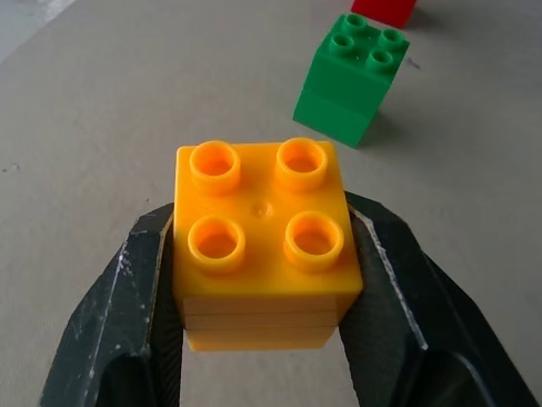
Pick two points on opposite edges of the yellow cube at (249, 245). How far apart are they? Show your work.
Real span: about 3.2 cm
Edges: (175, 248), (354, 241)
Span in pixels = sqrt((354 - 175)^2 + (248 - 241)^2) = 179 px
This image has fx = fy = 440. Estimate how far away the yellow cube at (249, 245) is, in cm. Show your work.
Depth = focal length * real span / span in pixels = 440 * 3.2 / 179 = 7.9 cm
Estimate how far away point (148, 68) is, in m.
0.20
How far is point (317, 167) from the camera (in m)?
0.09
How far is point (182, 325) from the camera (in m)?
0.09
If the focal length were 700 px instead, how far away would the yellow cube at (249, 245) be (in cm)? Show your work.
Depth = focal length * real span / span in pixels = 700 * 3.2 / 179 = 12.5 cm
